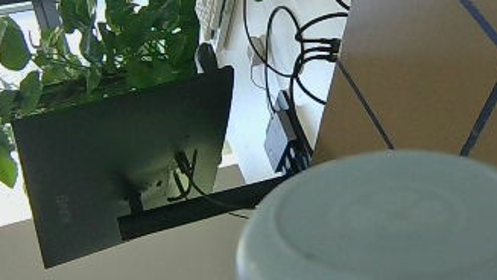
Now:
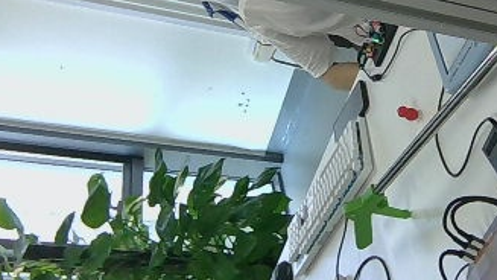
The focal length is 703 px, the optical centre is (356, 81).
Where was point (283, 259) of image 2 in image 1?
[202, 41]
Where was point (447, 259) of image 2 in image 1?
out of view
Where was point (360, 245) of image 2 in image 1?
out of view
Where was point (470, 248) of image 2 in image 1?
out of view
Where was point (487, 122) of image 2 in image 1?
out of view
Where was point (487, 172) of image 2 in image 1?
out of view
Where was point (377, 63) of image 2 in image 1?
out of view
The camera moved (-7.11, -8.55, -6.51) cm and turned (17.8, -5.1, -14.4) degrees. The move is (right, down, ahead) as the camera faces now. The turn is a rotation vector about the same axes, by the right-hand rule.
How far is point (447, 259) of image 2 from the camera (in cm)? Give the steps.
Match in image 1: out of view, so can't triangulate
Depth ~ 98.0 cm
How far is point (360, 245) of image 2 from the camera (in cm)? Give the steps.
Match in image 1: out of view, so can't triangulate
Depth ~ 120.0 cm
